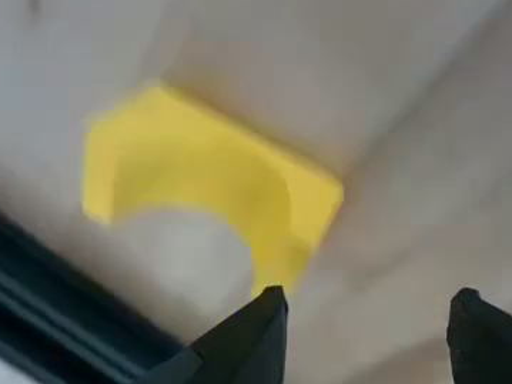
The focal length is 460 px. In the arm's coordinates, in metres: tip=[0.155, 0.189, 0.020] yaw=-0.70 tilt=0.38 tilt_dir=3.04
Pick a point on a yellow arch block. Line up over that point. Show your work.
Yellow arch block: pixel (207, 187)
Going straight down, the gripper lands at: (389, 250)
Gap right in the picture ~ -0.056 m
Gap up in the picture ~ 0.013 m
Picture right, in the arm's axes = (cos(yaw), sin(yaw)) = (cos(-0.70), sin(-0.70)) = (0.765, -0.644)
Picture up, in the arm's axes = (-sin(yaw), cos(yaw)) = (0.644, 0.765)
Move = gap right * picture right + gap up * picture up = -0.056 * (0.765, -0.644) + 0.013 * (0.644, 0.765) = (-0.034, 0.046) m
New position = tip + move = (0.155, 0.189) + (-0.034, 0.046) = (0.121, 0.235) m
Length of the move = sqrt((-0.034)**2 + 0.046**2) = 0.057 m
Lined up before the move (within 0.02 m)? 0.057 >= 0.02, so no
